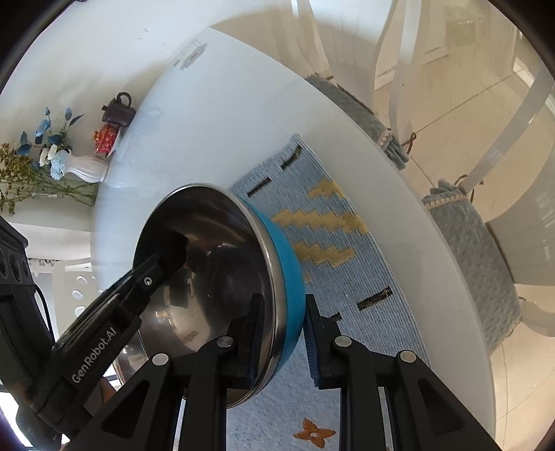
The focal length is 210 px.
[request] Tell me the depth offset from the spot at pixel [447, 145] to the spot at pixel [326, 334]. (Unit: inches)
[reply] -22.0 in
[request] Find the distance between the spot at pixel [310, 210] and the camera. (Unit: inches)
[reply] 6.3 in
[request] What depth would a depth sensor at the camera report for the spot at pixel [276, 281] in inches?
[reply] 3.5 in
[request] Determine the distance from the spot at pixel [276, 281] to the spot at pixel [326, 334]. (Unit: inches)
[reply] 1.2 in
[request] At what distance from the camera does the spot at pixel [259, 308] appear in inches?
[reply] 3.9 in
